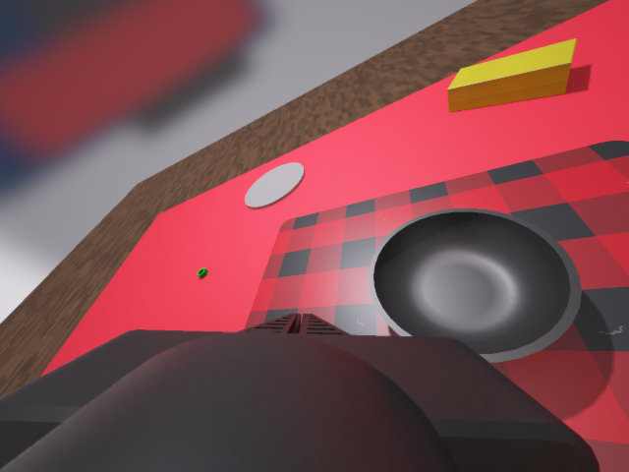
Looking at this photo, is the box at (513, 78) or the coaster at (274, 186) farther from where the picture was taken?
The coaster
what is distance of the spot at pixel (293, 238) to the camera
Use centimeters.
23.2 centimeters
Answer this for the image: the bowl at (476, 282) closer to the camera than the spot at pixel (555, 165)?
Yep
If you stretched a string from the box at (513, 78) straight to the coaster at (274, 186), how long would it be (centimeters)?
26.6 centimeters
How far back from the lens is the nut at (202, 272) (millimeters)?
255 millimeters
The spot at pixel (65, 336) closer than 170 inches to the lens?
Yep
